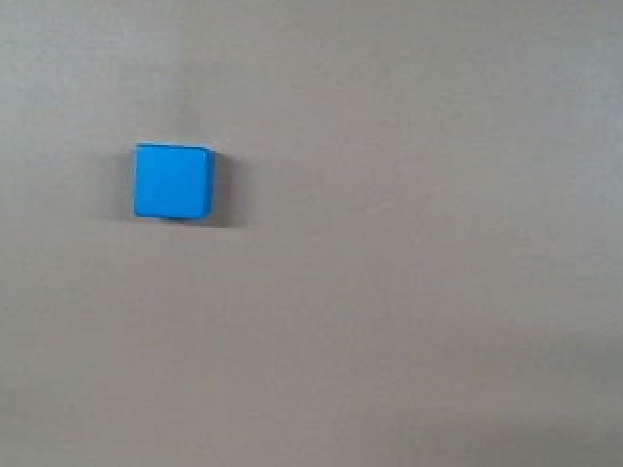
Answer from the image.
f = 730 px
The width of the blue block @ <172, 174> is 2.1 inches.
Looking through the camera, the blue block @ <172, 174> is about 19.4 inches away.
